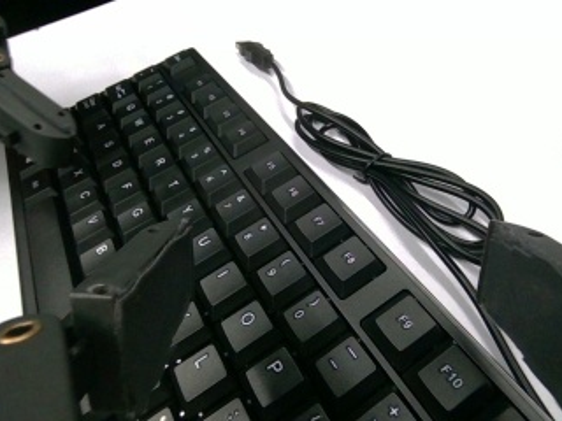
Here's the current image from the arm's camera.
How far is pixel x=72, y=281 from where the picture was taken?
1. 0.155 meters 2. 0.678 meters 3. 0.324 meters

1.

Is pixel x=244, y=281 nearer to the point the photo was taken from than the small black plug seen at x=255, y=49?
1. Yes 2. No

1.

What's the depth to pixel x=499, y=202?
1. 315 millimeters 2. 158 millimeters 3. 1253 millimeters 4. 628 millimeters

2.

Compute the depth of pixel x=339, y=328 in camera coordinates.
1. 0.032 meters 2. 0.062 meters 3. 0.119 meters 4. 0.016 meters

3.

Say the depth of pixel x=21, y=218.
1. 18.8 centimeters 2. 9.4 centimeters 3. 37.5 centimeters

1.

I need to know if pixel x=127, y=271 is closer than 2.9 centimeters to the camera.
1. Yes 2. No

2.

